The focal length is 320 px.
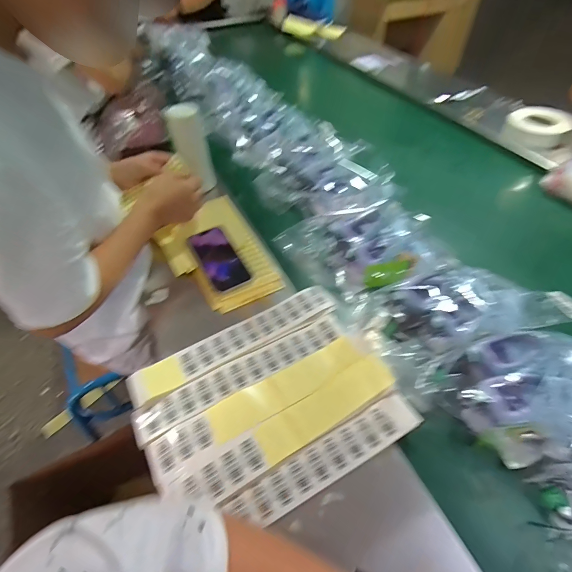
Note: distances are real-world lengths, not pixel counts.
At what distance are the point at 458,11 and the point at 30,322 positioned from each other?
9.419 ft

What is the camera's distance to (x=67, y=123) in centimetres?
54.9

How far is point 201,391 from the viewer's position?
0.446 metres

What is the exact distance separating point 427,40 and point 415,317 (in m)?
2.584

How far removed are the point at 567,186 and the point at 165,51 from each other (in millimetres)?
1407

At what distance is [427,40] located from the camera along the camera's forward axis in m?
2.265

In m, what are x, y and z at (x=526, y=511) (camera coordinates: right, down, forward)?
(0.290, 0.273, 0.361)

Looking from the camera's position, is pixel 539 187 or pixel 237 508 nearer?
pixel 237 508

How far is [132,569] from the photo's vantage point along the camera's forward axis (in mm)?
214

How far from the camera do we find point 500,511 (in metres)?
0.373

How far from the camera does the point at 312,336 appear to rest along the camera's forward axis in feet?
1.646

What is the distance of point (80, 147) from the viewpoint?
0.602 m

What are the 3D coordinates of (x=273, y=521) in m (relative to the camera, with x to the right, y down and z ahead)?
(-0.014, 0.265, 0.346)

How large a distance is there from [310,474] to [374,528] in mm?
88

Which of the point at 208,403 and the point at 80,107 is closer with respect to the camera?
the point at 208,403

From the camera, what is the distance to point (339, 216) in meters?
0.619

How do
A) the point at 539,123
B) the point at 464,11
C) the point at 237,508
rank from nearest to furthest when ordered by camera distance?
the point at 237,508 → the point at 539,123 → the point at 464,11

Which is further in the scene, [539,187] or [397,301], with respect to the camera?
[539,187]

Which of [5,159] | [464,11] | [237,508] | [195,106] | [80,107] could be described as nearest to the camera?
[237,508]

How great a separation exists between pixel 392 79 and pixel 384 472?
134.9 cm

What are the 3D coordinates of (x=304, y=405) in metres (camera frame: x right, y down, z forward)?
(0.026, 0.163, 0.424)

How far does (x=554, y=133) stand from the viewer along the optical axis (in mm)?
834

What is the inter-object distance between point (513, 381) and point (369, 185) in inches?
19.63
